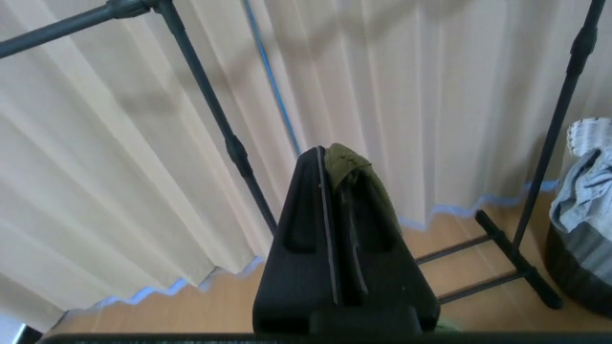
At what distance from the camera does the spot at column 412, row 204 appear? Maybe 46.7 in.
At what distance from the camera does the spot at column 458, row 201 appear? Maybe 48.4 in.
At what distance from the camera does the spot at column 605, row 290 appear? Maybe 33.8 in.
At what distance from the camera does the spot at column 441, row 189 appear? Maybe 47.7 in.
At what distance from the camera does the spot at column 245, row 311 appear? Maybe 48.3 in.
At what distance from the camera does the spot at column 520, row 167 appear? Maybe 44.5 in.
